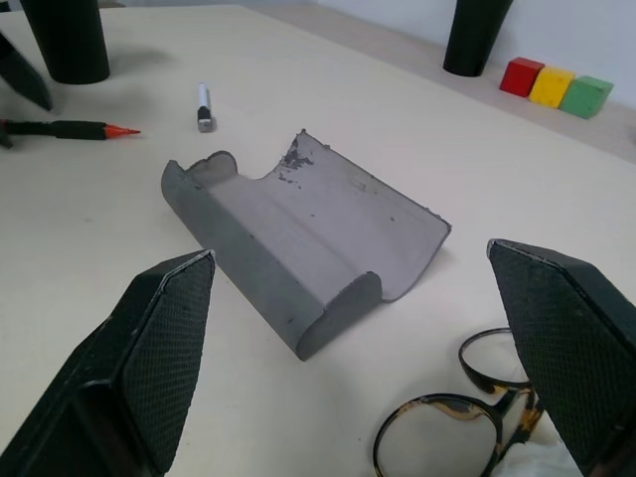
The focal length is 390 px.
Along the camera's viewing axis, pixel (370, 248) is 0.260 m out.
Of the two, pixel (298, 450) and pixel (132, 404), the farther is pixel (298, 450).
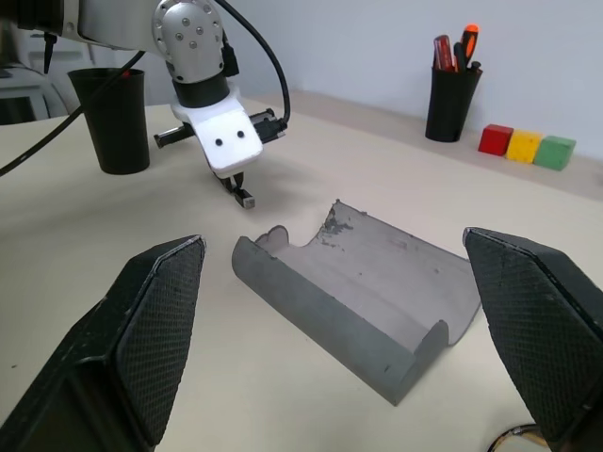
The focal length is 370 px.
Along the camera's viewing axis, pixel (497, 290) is 0.084 m out.
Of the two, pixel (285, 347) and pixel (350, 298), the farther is pixel (350, 298).
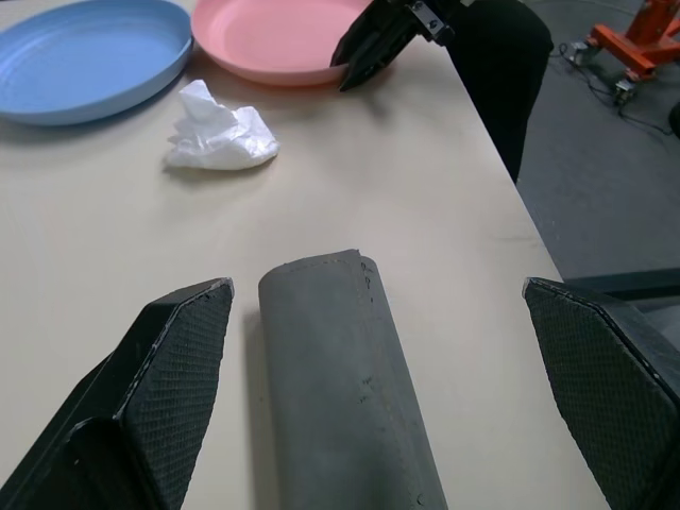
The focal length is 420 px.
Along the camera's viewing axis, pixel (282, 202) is 0.273 m out.
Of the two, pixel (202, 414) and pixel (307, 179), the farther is pixel (307, 179).
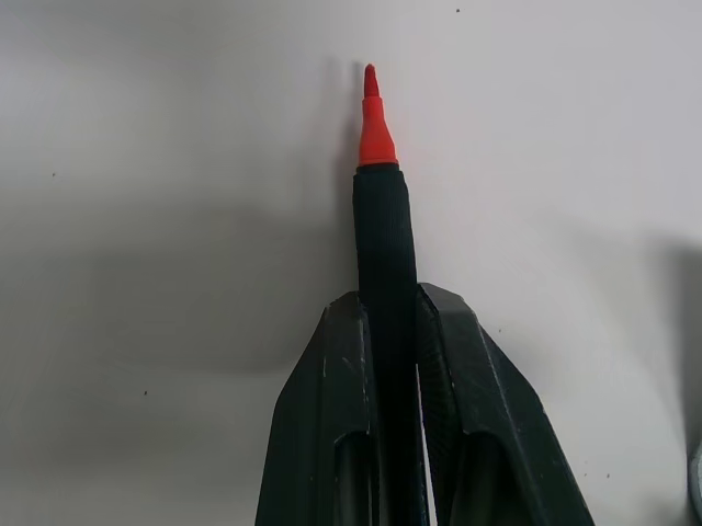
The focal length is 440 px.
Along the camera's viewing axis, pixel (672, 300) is 0.117 m out.
